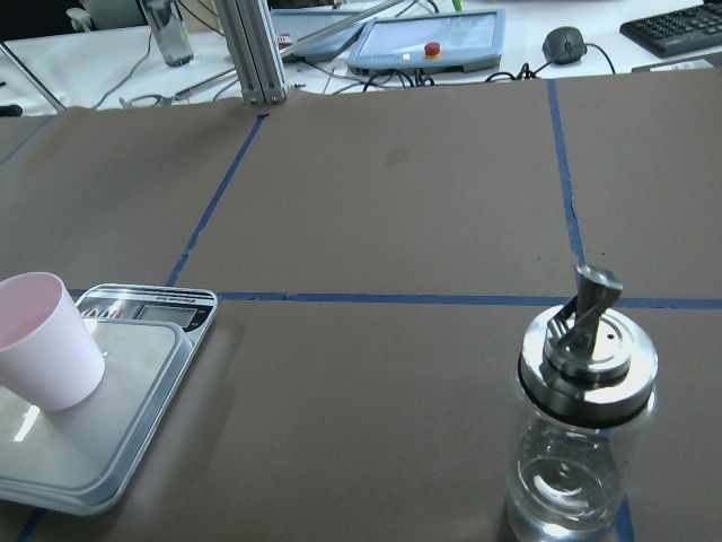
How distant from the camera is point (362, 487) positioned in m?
0.352

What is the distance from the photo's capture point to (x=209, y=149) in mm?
714

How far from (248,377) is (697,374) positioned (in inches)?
13.37

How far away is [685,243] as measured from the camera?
1.518ft

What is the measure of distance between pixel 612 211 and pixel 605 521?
0.323 m

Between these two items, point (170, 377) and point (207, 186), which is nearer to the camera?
point (170, 377)

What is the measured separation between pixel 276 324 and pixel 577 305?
316mm

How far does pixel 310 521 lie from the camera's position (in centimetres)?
34.1

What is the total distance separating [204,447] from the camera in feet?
1.286

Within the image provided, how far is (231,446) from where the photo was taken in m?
0.389

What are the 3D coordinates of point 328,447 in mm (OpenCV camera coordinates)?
(-24, 129, 376)

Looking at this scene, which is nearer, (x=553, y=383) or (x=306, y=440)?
(x=553, y=383)

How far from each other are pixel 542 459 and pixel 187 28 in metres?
1.410

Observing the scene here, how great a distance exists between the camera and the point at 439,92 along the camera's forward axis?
2.387 feet

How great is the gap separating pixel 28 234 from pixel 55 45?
114.1 centimetres

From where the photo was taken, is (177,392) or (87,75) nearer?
(177,392)

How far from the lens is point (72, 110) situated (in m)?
0.875

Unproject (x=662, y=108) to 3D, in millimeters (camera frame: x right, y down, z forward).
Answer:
(354, -189, 614)

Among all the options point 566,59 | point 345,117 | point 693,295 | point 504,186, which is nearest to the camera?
point 693,295

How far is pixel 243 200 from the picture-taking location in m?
0.616

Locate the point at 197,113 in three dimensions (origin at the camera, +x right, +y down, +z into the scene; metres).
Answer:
(-0.252, -0.238, 0.798)

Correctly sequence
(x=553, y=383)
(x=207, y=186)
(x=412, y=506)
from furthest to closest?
(x=207, y=186), (x=412, y=506), (x=553, y=383)

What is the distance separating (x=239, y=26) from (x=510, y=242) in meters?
0.466
